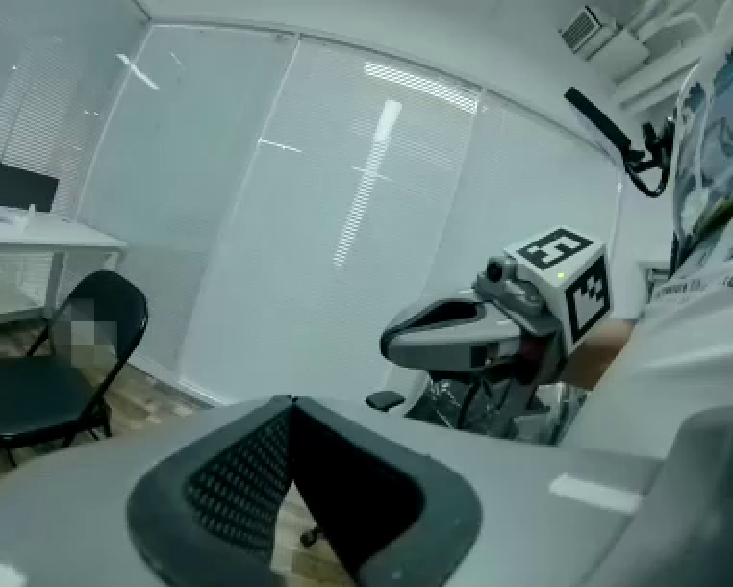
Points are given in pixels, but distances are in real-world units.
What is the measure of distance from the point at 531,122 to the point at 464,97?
1.552 ft

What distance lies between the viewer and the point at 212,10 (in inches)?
48.59

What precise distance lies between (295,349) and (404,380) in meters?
0.65

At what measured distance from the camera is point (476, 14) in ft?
4.92

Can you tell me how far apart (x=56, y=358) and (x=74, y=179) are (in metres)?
1.38

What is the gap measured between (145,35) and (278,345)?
2.40 m

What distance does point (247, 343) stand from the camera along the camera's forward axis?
154.7 centimetres

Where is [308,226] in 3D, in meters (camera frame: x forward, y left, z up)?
(1.521, 0.305, 0.366)

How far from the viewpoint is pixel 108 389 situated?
1137 millimetres

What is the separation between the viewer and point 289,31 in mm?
1343

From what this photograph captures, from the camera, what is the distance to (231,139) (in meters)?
1.40

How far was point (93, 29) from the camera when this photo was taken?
0.79 meters

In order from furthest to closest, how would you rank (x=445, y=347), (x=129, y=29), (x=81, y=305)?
(x=129, y=29) > (x=81, y=305) > (x=445, y=347)

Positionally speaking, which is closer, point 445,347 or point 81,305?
point 445,347

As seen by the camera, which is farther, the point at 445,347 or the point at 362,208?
the point at 362,208

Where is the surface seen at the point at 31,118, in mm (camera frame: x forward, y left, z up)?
(704, 1730, 922)

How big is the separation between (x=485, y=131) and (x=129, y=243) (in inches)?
90.59

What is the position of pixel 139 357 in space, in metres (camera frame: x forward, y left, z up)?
(1.460, 1.393, -0.450)

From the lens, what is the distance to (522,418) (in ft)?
0.86

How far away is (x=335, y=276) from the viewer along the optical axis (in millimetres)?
1570

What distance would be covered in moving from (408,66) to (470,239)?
1103mm

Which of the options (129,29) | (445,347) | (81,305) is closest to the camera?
(445,347)

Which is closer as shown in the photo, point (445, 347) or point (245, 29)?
point (445, 347)
